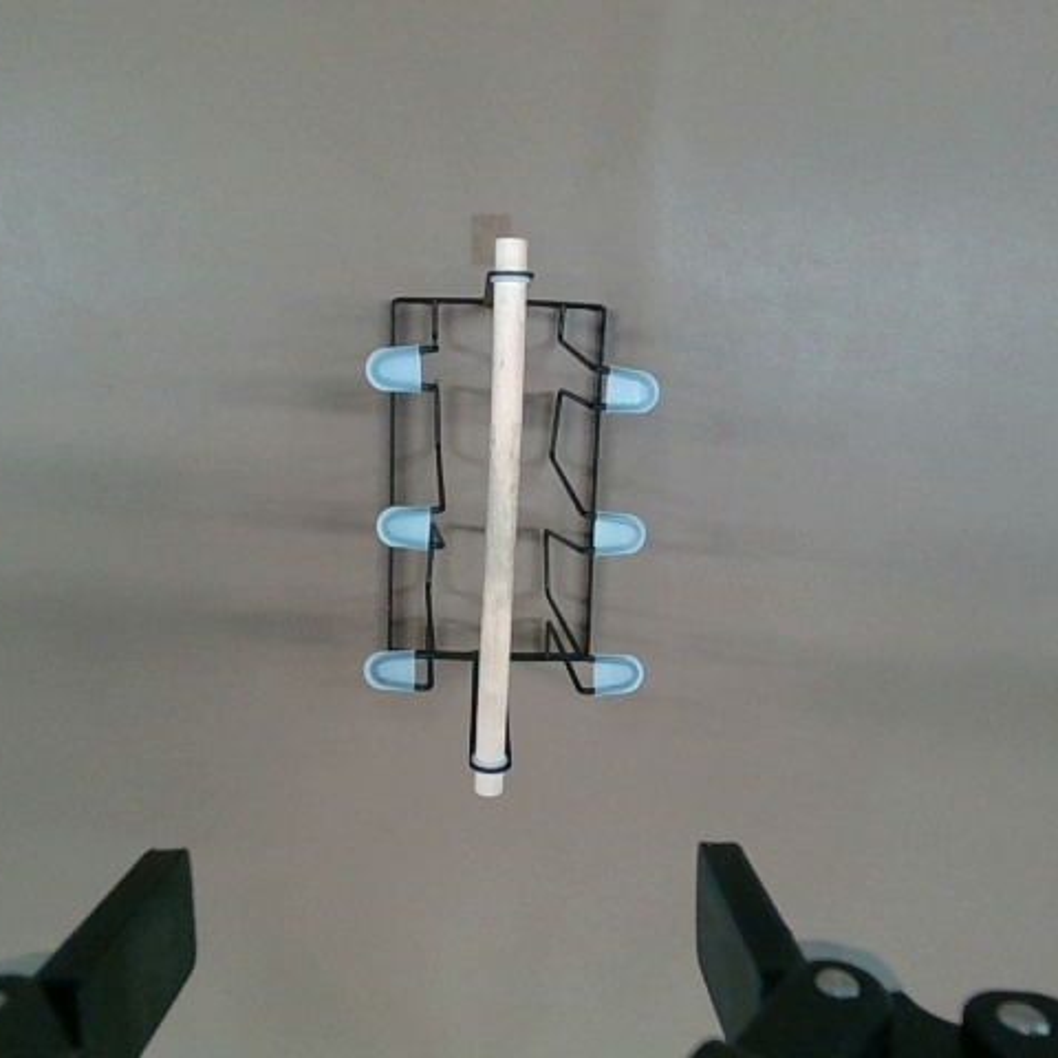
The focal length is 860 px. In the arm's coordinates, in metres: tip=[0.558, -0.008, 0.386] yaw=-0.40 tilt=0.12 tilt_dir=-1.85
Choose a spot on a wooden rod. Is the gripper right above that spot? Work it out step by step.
Wooden rod: at (492, 514)
Going straight down, the gripper lands at: (477, 507)
Error right in the image ~ 0.010 m
Error up in the image ~ 0.027 m
Image right, in the arm's axes = (cos(yaw), sin(yaw)) = (cos(-0.40), sin(-0.40)) = (0.921, -0.389)
Image up, in the arm's axes = (-sin(yaw), cos(yaw)) = (0.389, 0.921)
Move = error right * image right + error up * image up = 0.010 * (0.921, -0.389) + 0.027 * (0.389, 0.921) = (0.020, 0.021) m
Goal = tip + move = (0.558, -0.008) + (0.020, 0.021) = (0.578, 0.013) m
Length of the move = sqrt(0.020**2 + 0.021**2) = 0.029 m
Lined up (within 0.02 m)? 0.029 >= 0.02, so no
